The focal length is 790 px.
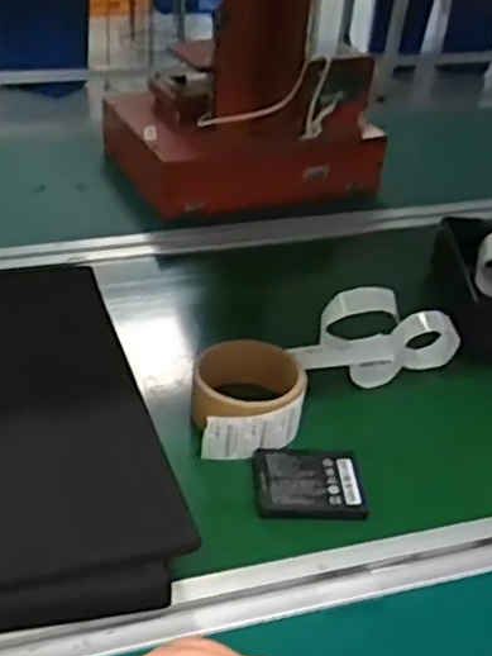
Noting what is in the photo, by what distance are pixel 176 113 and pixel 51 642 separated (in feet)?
2.182

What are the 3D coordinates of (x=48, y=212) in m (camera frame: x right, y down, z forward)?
(-0.230, -0.132, 0.924)

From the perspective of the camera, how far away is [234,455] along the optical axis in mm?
565

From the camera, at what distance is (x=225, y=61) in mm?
874

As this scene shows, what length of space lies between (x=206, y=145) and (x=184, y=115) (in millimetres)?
43

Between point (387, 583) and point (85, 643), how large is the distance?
0.198 m

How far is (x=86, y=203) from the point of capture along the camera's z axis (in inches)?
36.53

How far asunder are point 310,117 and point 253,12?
122 mm

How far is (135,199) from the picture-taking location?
3.050 feet

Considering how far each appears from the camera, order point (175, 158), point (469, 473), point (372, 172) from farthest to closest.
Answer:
point (372, 172)
point (175, 158)
point (469, 473)

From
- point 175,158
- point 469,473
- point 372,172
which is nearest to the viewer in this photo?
point 469,473

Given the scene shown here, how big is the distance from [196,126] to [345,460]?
48.9 cm

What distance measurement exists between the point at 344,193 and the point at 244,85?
19.3 cm

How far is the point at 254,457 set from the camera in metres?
0.570

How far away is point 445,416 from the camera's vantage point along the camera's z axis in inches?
26.14

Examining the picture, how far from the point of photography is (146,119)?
0.951m

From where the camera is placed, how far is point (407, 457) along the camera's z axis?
25.40 inches

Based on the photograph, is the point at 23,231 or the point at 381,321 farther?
the point at 23,231

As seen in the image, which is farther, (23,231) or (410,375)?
(23,231)

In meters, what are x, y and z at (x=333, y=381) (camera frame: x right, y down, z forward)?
(0.072, 0.046, 0.661)

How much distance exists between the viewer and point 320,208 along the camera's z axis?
40.10 inches

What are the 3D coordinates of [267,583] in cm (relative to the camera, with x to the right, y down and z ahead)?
(1.4, 15.8, 47.2)
